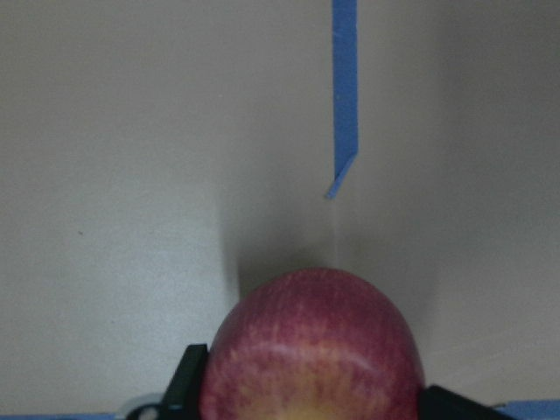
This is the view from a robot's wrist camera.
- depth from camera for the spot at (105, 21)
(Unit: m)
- 0.163 meters
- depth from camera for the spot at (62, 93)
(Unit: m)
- 0.167 meters
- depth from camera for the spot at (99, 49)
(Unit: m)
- 0.164 meters
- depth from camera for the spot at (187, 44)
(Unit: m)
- 0.163 meters
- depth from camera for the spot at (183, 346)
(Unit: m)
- 0.179 meters
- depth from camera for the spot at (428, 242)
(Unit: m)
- 0.170 meters
